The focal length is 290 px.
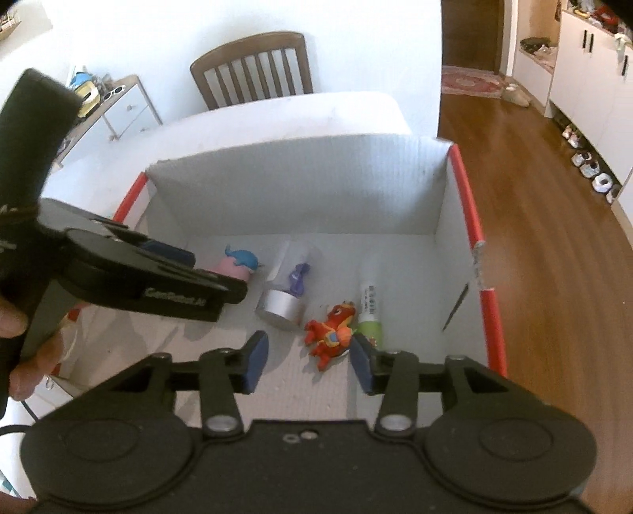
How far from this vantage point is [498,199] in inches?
48.69

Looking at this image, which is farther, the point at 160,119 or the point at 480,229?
the point at 160,119

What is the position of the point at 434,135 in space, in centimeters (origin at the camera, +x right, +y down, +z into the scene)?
(59.2, -64.6, 121.5)

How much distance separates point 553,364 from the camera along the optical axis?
79.6 centimetres

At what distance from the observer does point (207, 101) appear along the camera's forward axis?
3.368 ft

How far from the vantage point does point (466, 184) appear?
165mm

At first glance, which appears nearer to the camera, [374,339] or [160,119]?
[374,339]

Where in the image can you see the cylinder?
(285,291)

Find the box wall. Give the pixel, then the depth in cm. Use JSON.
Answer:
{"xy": [301, 186], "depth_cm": 25.6}

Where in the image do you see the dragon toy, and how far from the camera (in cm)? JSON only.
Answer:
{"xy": [332, 330], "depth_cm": 23.0}

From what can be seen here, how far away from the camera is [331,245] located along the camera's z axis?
0.293 metres

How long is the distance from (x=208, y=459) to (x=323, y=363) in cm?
18.4

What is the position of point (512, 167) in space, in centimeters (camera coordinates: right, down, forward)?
(116.4, -59.9, 133.6)

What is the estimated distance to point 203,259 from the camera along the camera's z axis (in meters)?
0.313

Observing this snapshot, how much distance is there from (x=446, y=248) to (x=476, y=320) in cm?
9.8

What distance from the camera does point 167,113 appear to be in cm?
116.7

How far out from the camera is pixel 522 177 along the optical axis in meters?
1.287

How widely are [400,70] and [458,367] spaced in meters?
1.258

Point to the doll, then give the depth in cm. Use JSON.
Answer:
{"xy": [239, 263], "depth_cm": 26.6}

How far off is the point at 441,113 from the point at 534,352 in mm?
1622

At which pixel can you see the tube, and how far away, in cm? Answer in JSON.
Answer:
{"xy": [370, 310], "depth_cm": 23.0}
